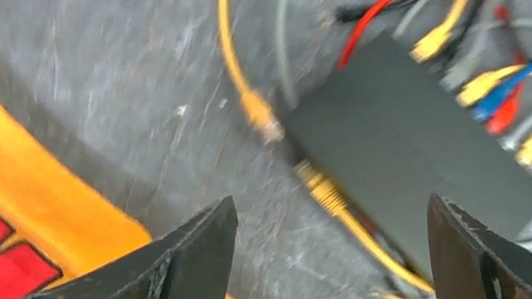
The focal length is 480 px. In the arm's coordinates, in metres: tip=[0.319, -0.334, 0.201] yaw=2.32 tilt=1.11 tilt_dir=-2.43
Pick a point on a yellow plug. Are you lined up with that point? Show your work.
Yellow plug: at (261, 118)
Where the gripper would land, going straight down: (314, 237)
Gap right in the picture ≈ -0.034 m
Gap up in the picture ≈ 0.072 m
Picture right, in the arm's axes = (cos(yaw), sin(yaw)) = (cos(2.32), sin(2.32)) = (-0.681, 0.732)
Picture up, in the arm's axes = (-sin(yaw), cos(yaw)) = (-0.732, -0.681)
Move = gap right × picture right + gap up × picture up = -0.034 × (-0.681, 0.732) + 0.072 × (-0.732, -0.681) = (-0.030, -0.074) m
Target = tip + move = (0.319, -0.334) + (-0.030, -0.074) = (0.289, -0.408) m
Length of the move = √((-0.030)² + (-0.074)²) = 0.080 m
Lined up (within 0.02 m)? 0.080 ≥ 0.02, so no
